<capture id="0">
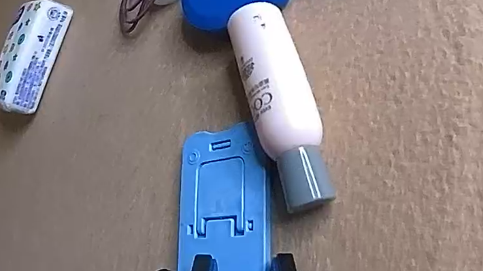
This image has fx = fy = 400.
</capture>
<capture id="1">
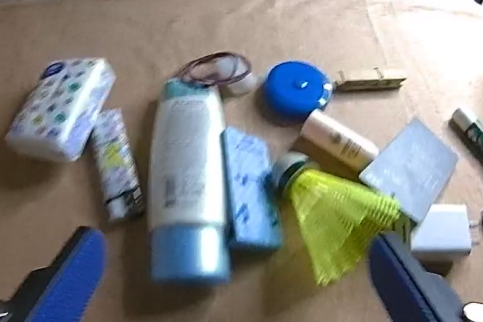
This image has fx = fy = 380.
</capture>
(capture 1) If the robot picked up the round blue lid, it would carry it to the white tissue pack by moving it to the left in the frame.
